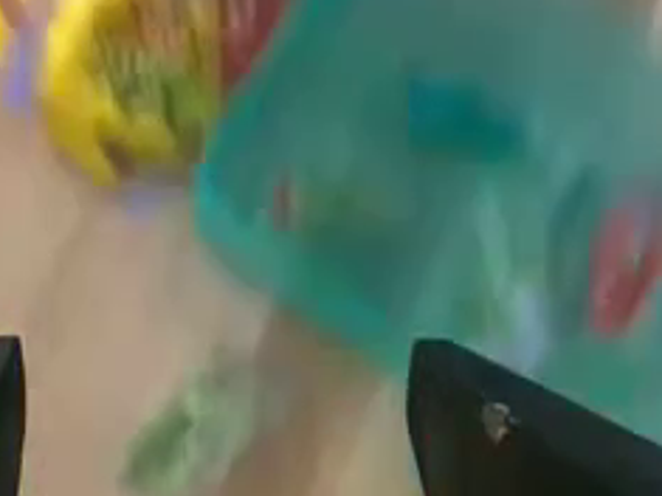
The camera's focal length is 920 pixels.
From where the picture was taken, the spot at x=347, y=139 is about 33 cm away.
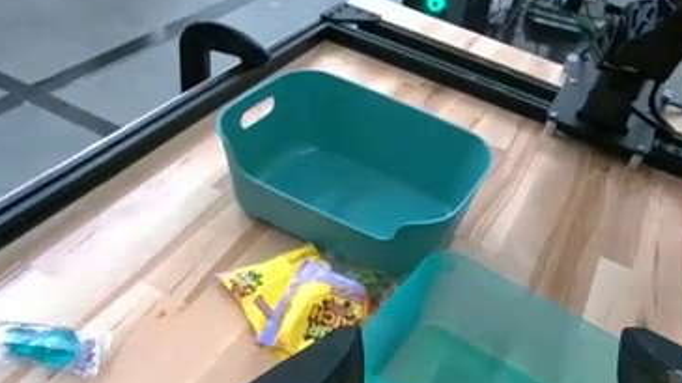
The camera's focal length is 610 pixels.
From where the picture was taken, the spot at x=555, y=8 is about 268 cm away.
